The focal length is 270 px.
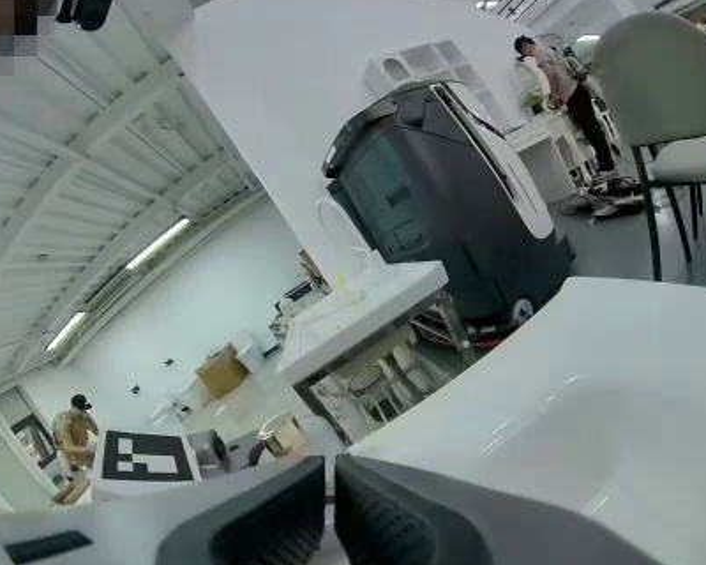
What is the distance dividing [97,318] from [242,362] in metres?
3.021

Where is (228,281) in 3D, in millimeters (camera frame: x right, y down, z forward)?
(-2189, -59, 4439)

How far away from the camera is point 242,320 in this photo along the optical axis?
4533 mm

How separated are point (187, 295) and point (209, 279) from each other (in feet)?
1.632

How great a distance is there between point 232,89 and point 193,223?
3.538 m

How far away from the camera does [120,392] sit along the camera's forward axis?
3920mm

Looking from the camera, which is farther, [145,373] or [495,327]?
[145,373]

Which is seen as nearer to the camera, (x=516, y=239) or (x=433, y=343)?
(x=516, y=239)

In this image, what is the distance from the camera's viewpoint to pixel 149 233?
10.543 feet

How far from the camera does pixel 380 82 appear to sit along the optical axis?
207.5 cm

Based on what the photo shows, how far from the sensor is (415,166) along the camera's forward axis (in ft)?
2.997

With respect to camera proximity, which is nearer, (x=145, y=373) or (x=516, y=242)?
(x=516, y=242)

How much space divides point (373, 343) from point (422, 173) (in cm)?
63.2

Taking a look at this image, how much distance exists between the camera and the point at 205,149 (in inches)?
112.40

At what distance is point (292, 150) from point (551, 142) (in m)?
2.244

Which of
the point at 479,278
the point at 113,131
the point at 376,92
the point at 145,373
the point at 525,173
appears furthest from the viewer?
the point at 145,373

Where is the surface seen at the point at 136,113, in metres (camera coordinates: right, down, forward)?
(-1.563, -1.342, 1.518)

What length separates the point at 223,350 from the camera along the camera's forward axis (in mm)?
4296

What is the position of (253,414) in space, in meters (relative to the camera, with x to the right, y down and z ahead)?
(-1.207, 1.582, 2.842)

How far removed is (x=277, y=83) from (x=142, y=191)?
199.0 cm

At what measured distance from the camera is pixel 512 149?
1071mm

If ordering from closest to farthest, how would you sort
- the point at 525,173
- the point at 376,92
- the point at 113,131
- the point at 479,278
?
the point at 479,278
the point at 525,173
the point at 113,131
the point at 376,92

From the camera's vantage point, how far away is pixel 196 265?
169.12 inches
